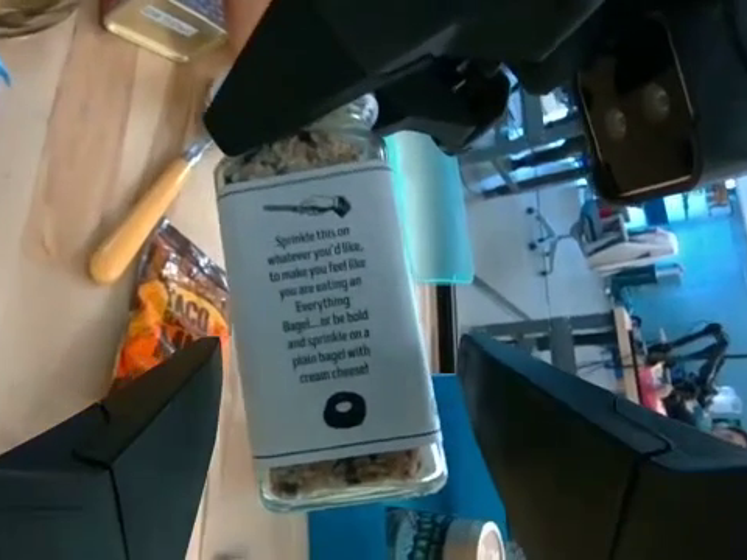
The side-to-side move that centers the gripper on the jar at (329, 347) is 0.5 cm to the left.
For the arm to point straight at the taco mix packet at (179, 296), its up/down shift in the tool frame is 6.1 cm down.
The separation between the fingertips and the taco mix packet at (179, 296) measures 21.1 cm.
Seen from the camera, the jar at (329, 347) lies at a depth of 11.0 cm.
